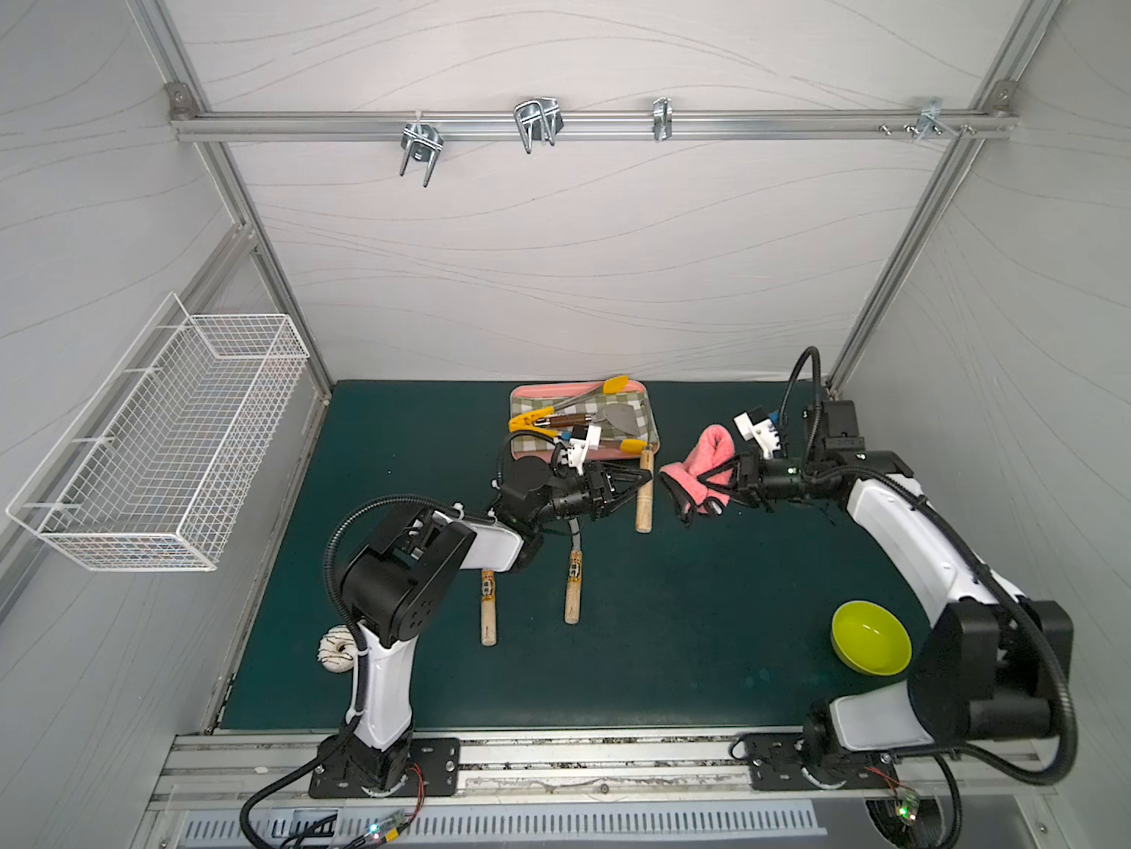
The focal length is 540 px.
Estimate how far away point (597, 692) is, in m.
0.817
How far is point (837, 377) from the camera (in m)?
1.252
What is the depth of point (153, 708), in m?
0.727
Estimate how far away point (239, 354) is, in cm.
82.1
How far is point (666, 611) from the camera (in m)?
0.898
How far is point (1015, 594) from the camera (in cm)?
45.7
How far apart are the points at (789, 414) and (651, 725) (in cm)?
49.6
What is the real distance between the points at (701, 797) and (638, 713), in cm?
12.7
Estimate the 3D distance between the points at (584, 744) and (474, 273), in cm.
83.7
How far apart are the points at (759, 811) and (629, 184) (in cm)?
96.4
